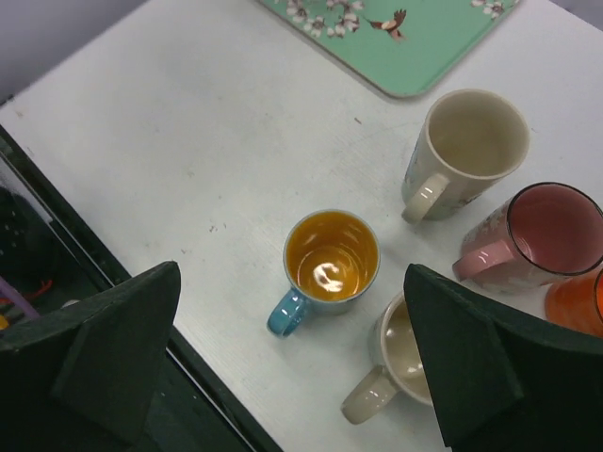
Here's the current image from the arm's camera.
<question>Find the left/right offset of the cream mug seen at (369,400) relative to the tips of the gripper. Tell me briefly.</question>
<answer>Roughly 56 mm right.</answer>
